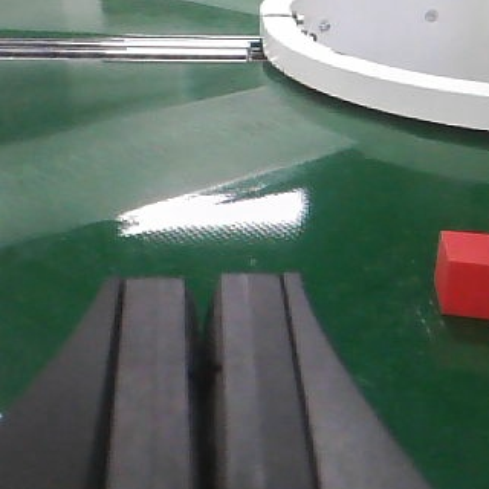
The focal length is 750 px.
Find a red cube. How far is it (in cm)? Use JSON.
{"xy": [477, 272], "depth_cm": 40.6}
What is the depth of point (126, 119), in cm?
70.6
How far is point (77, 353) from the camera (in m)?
0.096
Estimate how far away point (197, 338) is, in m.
0.100
